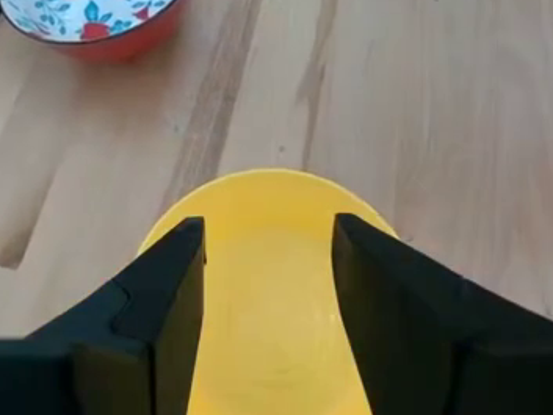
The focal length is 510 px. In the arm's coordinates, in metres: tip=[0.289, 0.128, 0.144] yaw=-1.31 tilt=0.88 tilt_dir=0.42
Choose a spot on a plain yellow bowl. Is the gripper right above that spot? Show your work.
Plain yellow bowl: at (260, 287)
Going straight down, the gripper lands at: (296, 337)
Offset right in the picture: about -0.015 m
Offset up in the picture: about 0.024 m
Picture right, in the arm's axes = (cos(yaw), sin(yaw)) = (cos(-1.31), sin(-1.31)) = (0.258, -0.966)
Picture up, in the arm's axes = (-sin(yaw), cos(yaw)) = (0.966, 0.258)
Move = offset right * picture right + offset up * picture up = -0.015 * (0.258, -0.966) + 0.024 * (0.966, 0.258) = (0.019, 0.021) m
New position = tip + move = (0.289, 0.128) + (0.019, 0.021) = (0.308, 0.149) m
Length of the move = sqrt(0.019^2 + 0.021^2) = 0.028 m
Lined up (within 0.02 m)? 0.028 >= 0.02, so no
